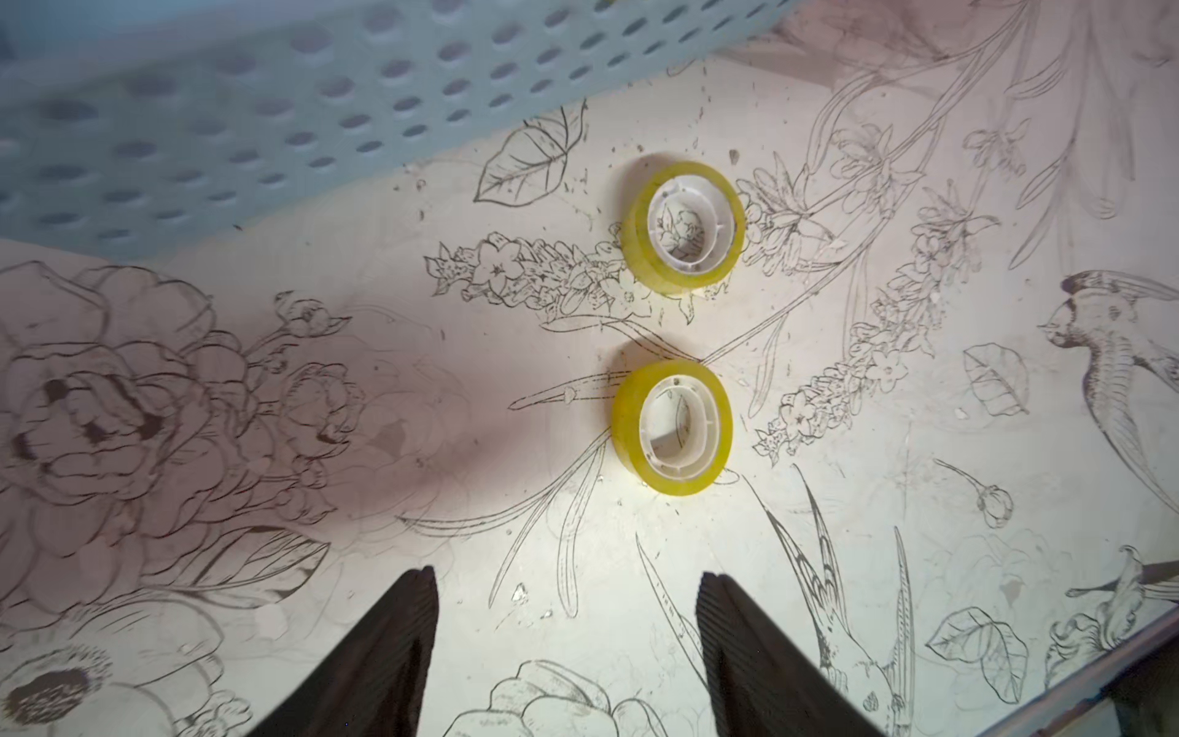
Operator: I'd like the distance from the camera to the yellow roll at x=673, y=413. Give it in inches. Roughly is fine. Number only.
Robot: 7
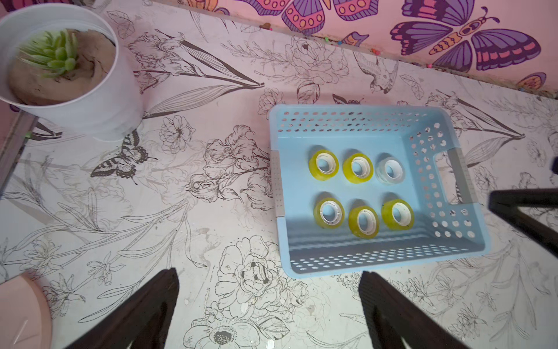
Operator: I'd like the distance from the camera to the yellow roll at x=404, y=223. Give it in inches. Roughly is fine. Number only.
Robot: 13
